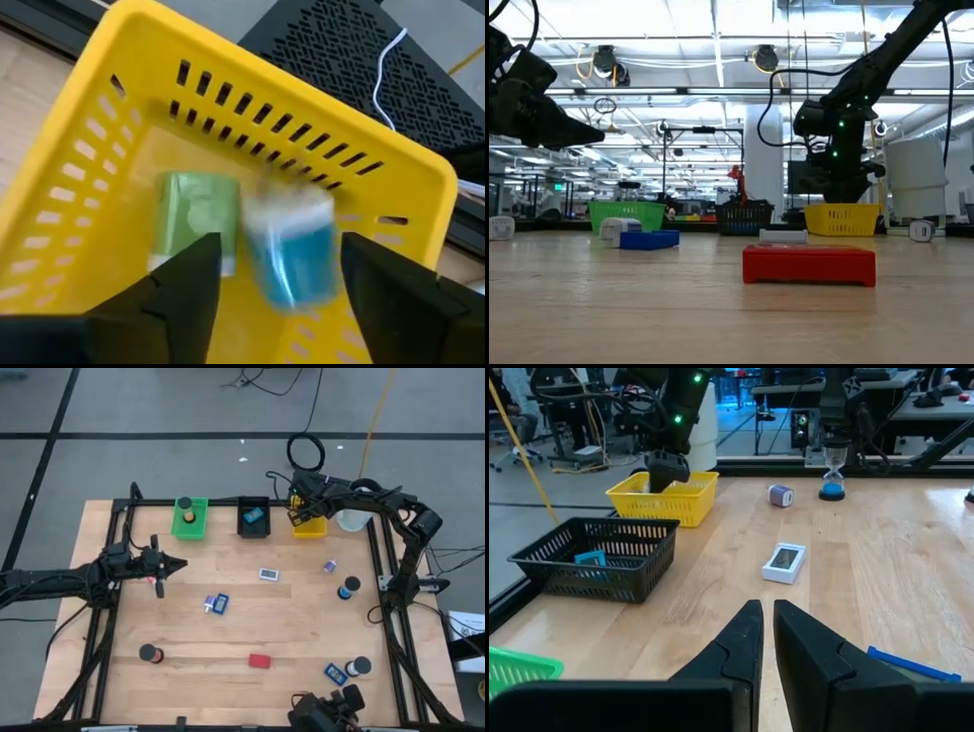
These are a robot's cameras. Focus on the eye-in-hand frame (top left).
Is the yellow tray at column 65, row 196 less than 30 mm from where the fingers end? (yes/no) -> No
